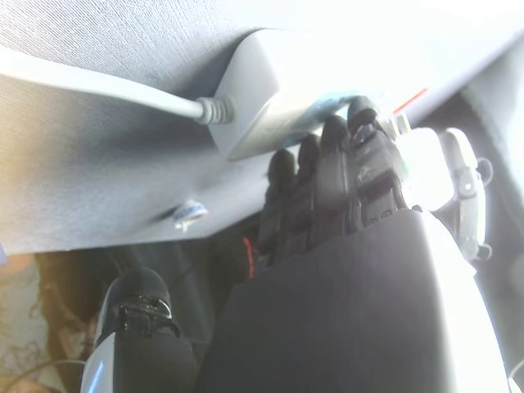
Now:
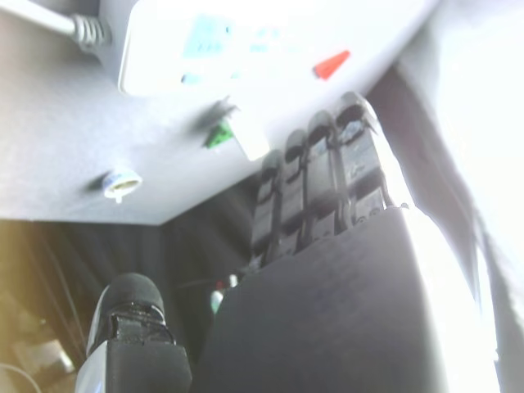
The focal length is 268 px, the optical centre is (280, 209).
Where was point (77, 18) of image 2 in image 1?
[205, 102]
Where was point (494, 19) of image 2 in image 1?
out of view
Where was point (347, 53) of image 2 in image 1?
[425, 90]
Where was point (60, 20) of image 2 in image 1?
[190, 106]
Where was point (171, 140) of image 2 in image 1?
[239, 175]
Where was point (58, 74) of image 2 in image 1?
[164, 138]
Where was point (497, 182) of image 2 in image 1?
out of view
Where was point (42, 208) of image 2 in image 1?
[115, 237]
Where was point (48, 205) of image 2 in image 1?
[121, 235]
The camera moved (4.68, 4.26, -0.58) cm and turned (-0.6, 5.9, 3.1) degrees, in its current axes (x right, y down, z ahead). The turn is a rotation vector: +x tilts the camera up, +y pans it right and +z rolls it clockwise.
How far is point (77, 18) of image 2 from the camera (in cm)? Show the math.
Same point in image 1: (205, 102)
Lens distortion: small
Without the rotation = (205, 102) rotated by (0.6, -5.9, -3.1) degrees = (168, 100)
Shift in x = 168 - 77 = 91 px
Pixels from centre = 168 - 280 = -112 px
Depth = (focal length * move right - pixels from centre * move ahead) / shift = (268 * 4.68 - (-112) * (-0.58)) / 91 = (1254.24 - 64.96) / 91 = 1189.28 / 91 = 13.1 cm
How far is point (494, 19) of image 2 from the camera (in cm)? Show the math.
Same point in image 1: out of view, so can't triangulate
Depth by eye ≈ 35.9 cm
